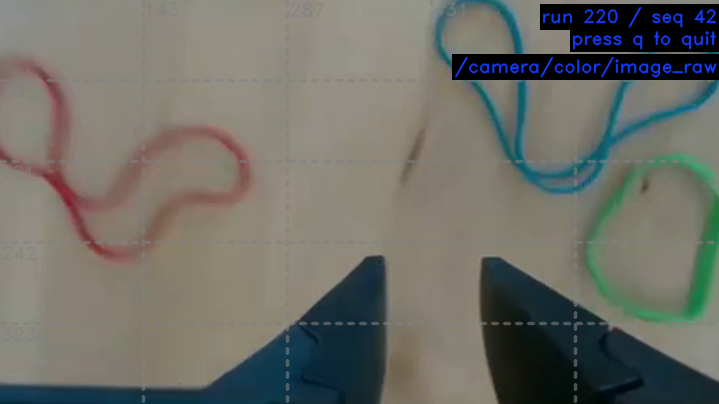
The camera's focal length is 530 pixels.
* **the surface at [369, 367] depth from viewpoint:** 7.7 cm
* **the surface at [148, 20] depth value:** 20.5 cm
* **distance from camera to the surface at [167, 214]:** 22.0 cm
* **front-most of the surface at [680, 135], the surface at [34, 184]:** the surface at [680, 135]
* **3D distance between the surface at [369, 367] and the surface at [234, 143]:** 15.2 cm
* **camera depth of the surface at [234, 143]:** 21.1 cm
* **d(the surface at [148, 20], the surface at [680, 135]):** 20.9 cm
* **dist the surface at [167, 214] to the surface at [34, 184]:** 6.0 cm
